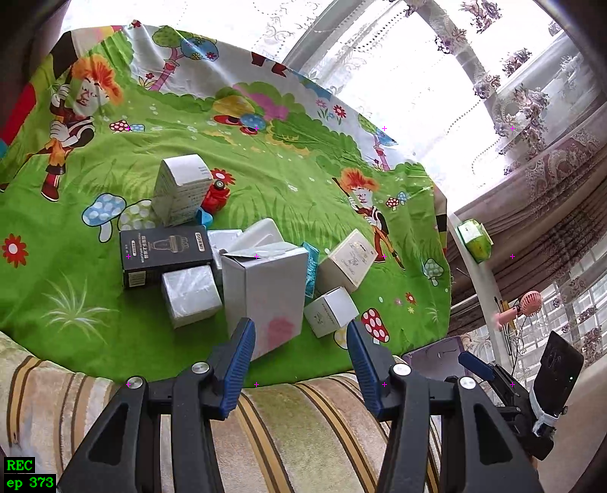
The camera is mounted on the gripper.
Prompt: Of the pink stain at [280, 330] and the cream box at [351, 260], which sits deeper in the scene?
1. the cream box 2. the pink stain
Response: 1

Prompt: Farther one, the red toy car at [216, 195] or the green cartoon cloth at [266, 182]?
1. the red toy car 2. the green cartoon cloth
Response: 2

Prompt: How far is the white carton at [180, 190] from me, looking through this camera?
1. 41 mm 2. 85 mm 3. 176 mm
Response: 3

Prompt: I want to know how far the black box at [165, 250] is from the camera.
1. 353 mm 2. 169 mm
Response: 2

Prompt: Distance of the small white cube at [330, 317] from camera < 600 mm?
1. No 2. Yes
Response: 2

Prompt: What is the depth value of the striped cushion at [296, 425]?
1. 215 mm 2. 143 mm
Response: 2

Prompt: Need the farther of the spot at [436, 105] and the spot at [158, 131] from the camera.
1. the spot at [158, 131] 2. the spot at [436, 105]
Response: 2

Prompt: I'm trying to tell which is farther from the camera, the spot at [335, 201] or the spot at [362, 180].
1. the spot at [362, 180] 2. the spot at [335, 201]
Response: 1

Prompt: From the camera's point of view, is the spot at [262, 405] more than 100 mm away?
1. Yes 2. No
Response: 1

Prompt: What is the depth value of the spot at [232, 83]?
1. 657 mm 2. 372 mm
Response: 2

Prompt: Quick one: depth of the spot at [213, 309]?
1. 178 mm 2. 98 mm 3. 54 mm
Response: 1

